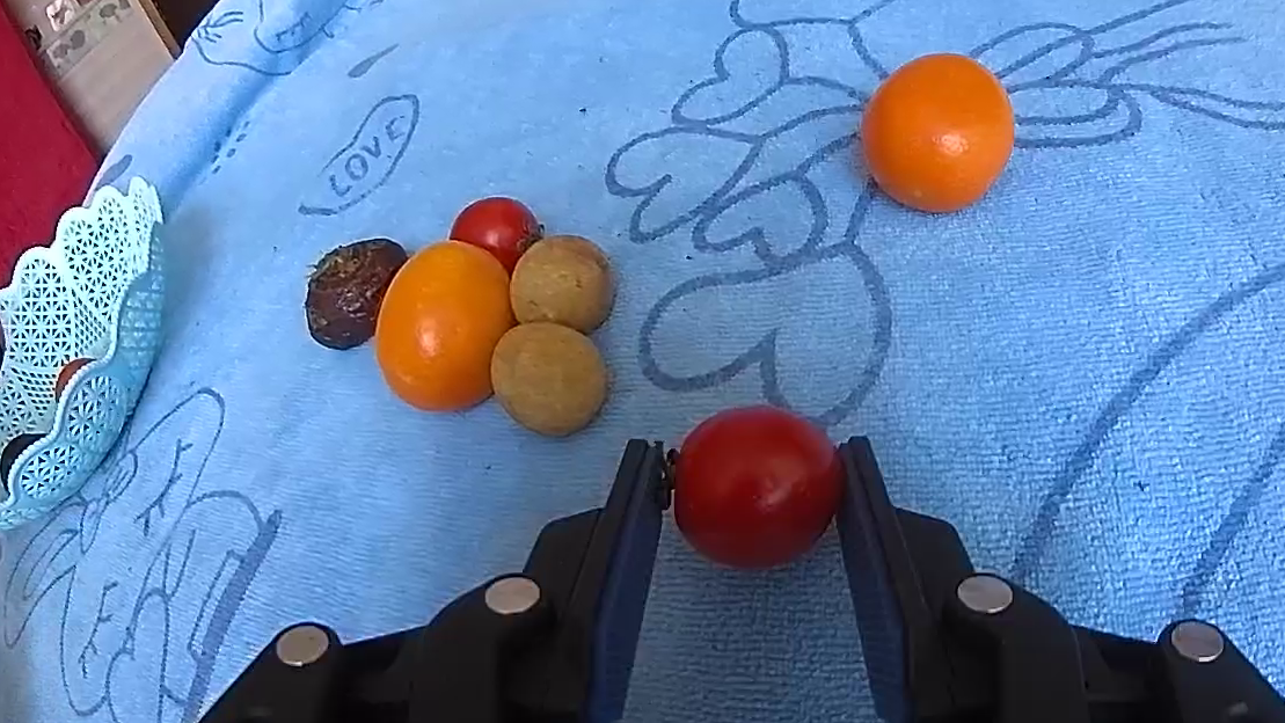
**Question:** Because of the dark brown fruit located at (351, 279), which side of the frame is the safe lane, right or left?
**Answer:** right

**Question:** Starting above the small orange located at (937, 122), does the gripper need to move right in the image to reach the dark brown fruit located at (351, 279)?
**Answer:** no

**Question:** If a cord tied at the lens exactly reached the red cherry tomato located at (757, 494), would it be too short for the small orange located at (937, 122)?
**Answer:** yes

